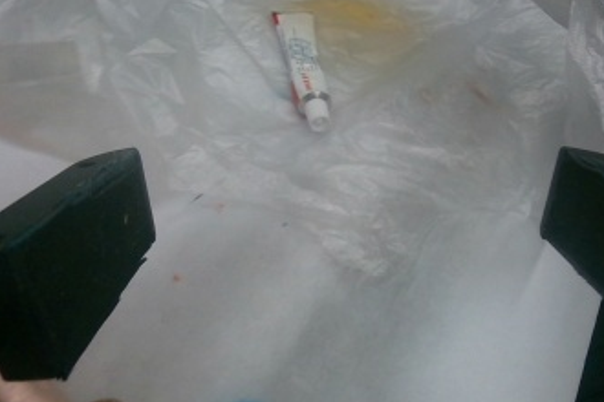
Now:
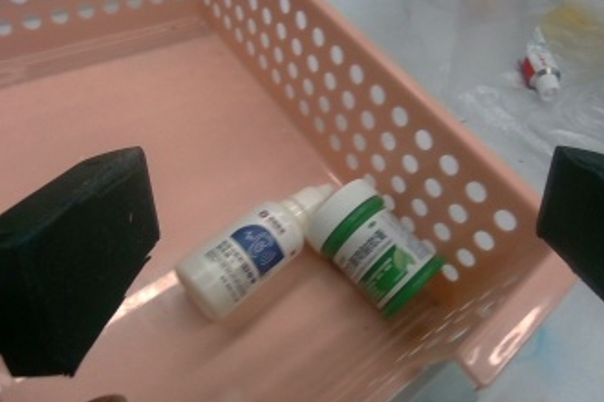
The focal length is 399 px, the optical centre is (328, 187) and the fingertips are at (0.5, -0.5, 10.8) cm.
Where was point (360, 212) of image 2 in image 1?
out of view
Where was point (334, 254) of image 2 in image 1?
out of view
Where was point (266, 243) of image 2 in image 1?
out of view
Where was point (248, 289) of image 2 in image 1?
out of view
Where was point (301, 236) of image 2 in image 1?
out of view
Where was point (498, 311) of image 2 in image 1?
out of view
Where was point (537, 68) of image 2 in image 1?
[300, 94]
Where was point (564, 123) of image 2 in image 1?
[344, 154]
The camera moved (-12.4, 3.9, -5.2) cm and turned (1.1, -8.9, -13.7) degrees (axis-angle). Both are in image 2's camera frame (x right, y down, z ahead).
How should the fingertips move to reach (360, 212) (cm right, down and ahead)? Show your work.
In image 1: out of view, so can't triangulate
Estimated depth ≈ 17.6 cm
Right of the camera = (x - centre x) · depth / focal length = (360 - 328) · 17.6 / 399 = 1.4 cm
Down from the camera = (y - centre y) · depth / focal length = (212 - 187) · 17.6 / 399 = 1.1 cm
Offset = (right, down, depth) - fingertips = (1.4, 1.1, 17.6) - (0.5, -0.5, 10.8) = (0.9, 1.6, 6.8) cm
Between the fingers? no
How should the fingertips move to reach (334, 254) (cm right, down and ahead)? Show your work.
In image 1: out of view, so can't triangulate
Estimated depth ≈ 18.0 cm
Right of the camera = (x - centre x) · depth / focal length = (334 - 328) · 18.0 / 399 = 0.3 cm
Down from the camera = (y - centre y) · depth / focal length = (254 - 187) · 18.0 / 399 = 3.0 cm
Offset = (right, down, depth) - fingertips = (0.3, 3.0, 18.0) - (0.5, -0.5, 10.8) = (-0.2, 3.5, 7.2) cm
Between the fingers? no
